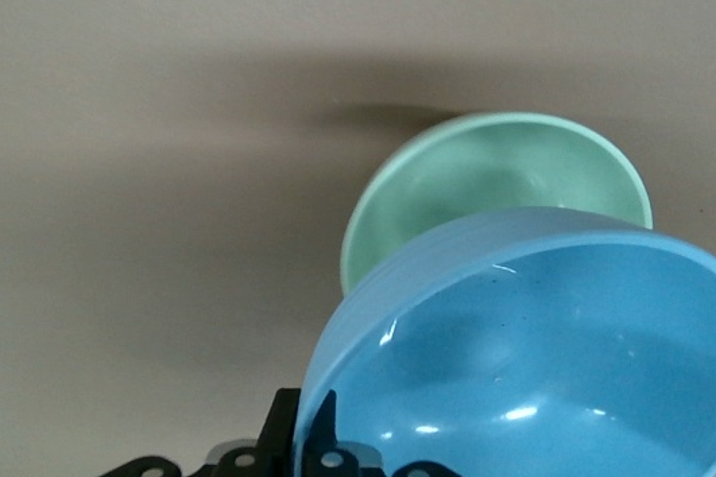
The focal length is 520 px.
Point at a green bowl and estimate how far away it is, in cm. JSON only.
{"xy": [492, 185], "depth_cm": 26.6}
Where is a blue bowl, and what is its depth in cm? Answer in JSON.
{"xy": [548, 380], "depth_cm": 17.4}
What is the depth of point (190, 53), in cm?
24.0
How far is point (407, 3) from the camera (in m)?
0.234
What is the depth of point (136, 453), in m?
0.347
